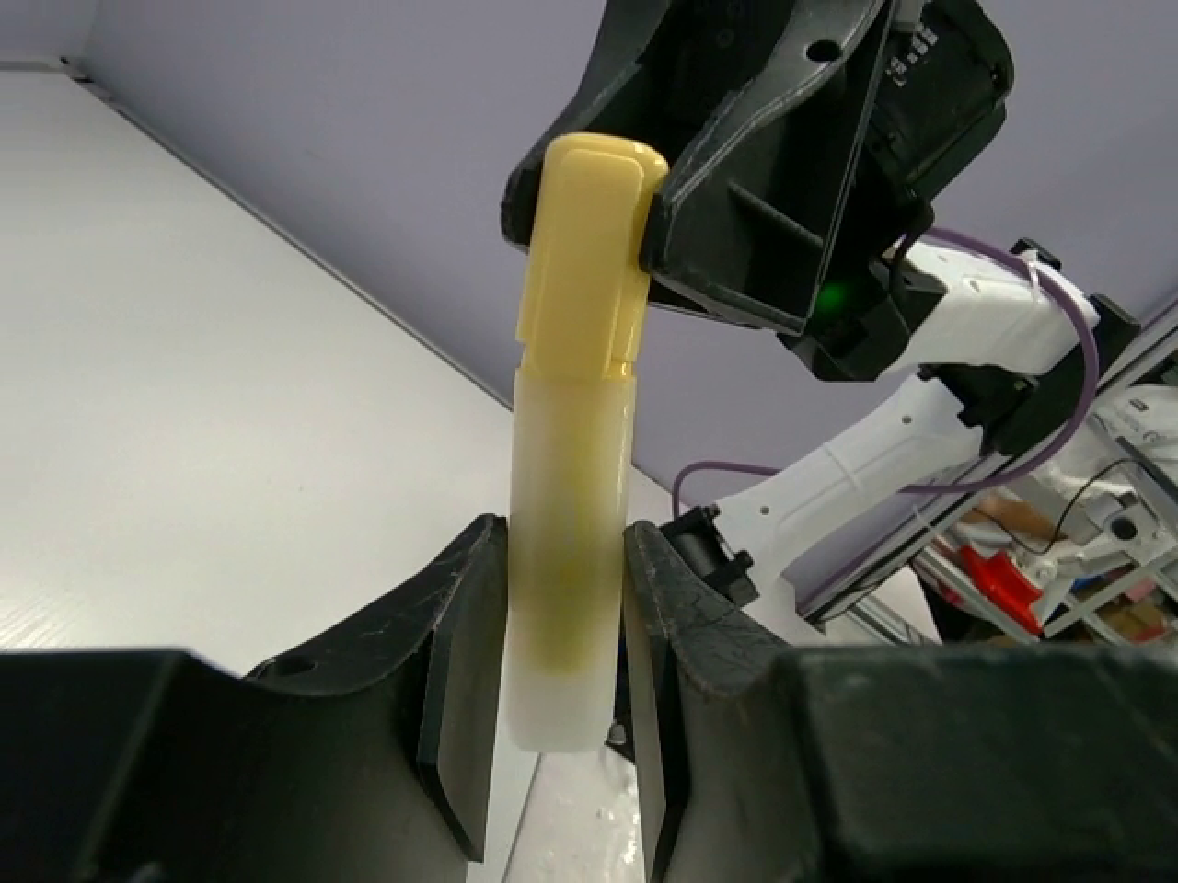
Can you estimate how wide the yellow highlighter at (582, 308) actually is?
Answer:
2.3 cm.
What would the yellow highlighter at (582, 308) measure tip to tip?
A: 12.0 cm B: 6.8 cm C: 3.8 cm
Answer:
A
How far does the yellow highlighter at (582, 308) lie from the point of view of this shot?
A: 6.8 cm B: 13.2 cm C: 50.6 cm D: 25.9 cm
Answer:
B
